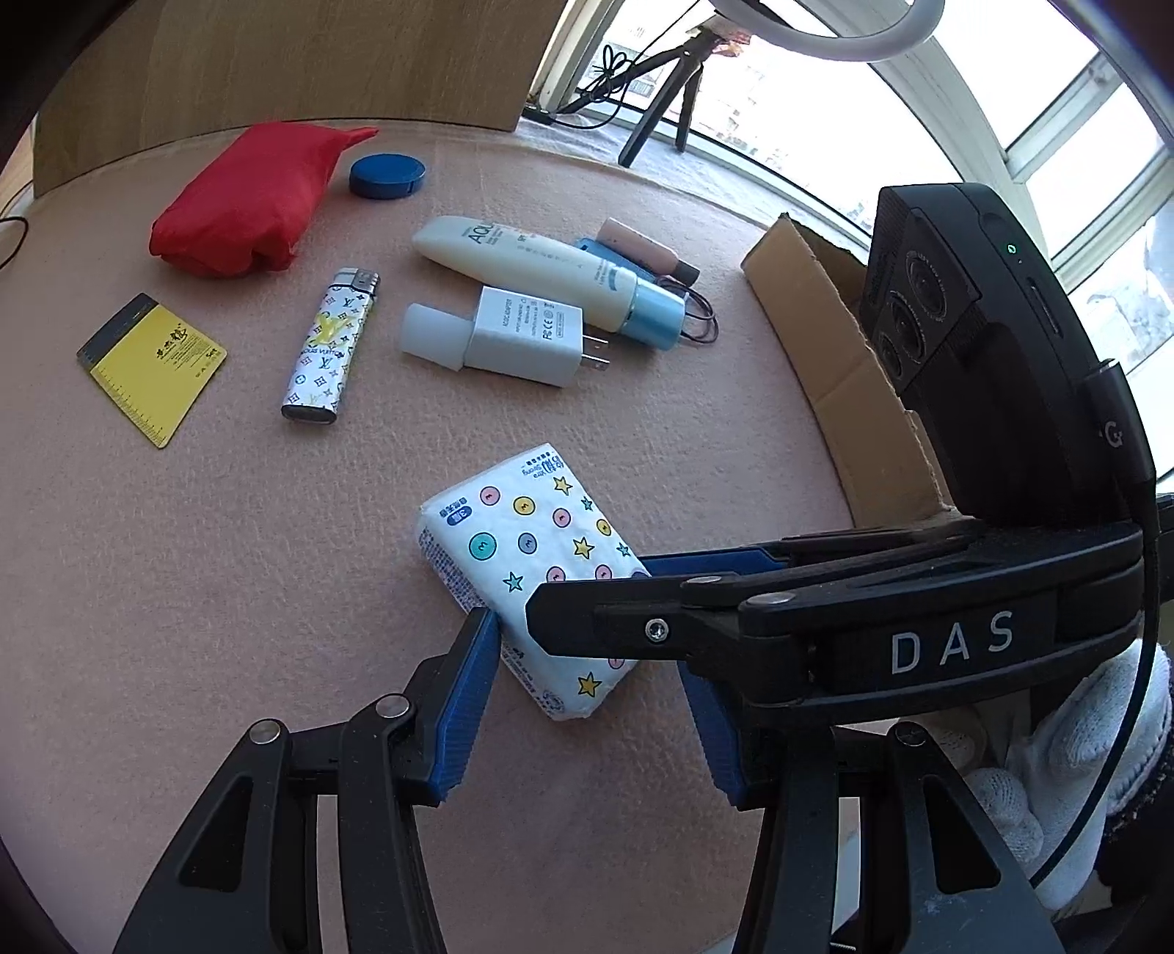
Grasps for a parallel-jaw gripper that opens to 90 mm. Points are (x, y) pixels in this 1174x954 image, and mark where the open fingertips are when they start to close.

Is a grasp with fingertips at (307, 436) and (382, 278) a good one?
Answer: Yes

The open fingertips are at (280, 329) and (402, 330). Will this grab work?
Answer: No

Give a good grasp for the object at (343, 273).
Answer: [[298, 333], [376, 346]]

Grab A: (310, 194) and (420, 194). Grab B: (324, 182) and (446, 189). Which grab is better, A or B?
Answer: B

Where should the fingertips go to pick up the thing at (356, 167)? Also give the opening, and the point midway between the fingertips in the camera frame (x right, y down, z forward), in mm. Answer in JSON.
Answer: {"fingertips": [[332, 181], [438, 183]], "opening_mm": 69, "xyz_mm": [-126, -197, 206]}

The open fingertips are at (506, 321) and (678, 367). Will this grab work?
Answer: No

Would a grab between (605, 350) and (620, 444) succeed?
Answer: No

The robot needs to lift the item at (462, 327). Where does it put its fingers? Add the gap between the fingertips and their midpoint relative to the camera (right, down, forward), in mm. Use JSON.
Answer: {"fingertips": [[468, 402], [470, 286]], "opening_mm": 69, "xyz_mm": [-50, -68, 176]}

